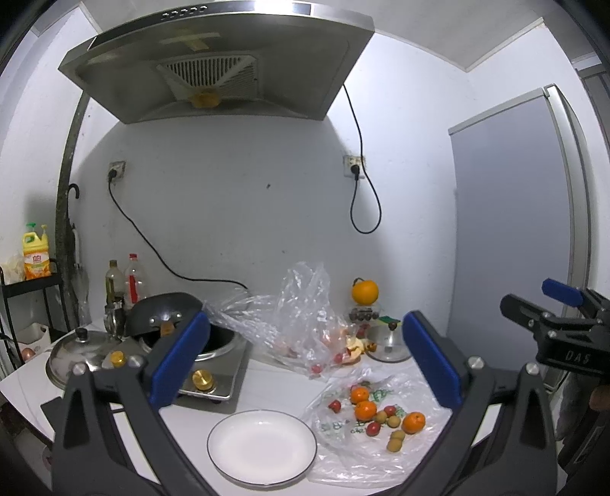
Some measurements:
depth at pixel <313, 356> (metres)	0.547
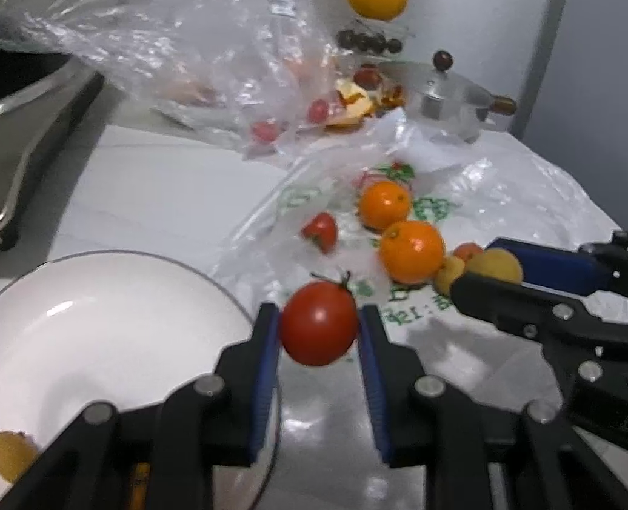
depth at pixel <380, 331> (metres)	0.106
